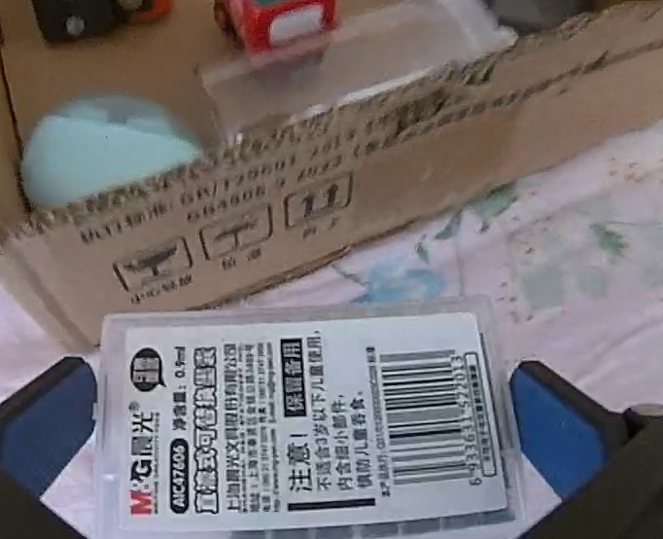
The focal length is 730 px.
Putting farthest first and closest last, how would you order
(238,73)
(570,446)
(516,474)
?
1. (238,73)
2. (516,474)
3. (570,446)

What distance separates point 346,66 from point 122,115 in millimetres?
73

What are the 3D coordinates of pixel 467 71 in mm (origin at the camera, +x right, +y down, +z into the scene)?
(35, -50, 178)

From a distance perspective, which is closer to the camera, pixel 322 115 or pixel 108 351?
pixel 108 351

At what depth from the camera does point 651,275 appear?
24.5 cm

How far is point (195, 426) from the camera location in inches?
5.57

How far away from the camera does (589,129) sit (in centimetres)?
23.7

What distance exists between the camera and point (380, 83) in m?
0.201

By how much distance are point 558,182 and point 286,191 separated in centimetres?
12.2

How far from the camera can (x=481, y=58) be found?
18.0cm

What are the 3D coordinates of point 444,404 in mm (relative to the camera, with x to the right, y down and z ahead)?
(23, 28, 147)

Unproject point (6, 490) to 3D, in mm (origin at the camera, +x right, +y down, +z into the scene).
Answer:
(-37, 27, 76)

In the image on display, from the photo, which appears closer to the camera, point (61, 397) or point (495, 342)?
point (61, 397)

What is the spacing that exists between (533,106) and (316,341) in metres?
0.104

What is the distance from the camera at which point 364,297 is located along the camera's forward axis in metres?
0.236

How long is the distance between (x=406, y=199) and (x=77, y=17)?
137 millimetres

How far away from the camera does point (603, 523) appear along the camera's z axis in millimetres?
71

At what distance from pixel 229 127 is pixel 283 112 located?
0.016m

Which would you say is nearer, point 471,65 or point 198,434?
point 198,434

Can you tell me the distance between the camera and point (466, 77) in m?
0.179

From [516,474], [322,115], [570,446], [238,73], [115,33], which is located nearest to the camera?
[570,446]

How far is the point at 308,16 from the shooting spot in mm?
215

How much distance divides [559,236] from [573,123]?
0.043 meters
